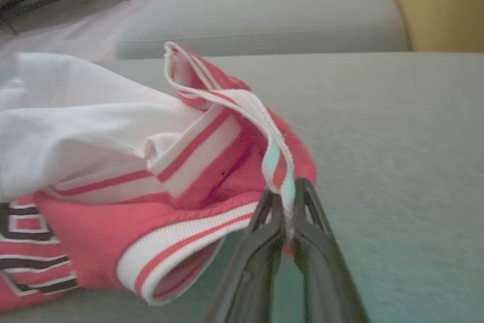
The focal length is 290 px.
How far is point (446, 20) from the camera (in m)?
0.426
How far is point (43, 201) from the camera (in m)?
0.130
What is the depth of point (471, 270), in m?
0.139
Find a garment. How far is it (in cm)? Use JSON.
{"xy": [145, 166], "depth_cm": 13.5}
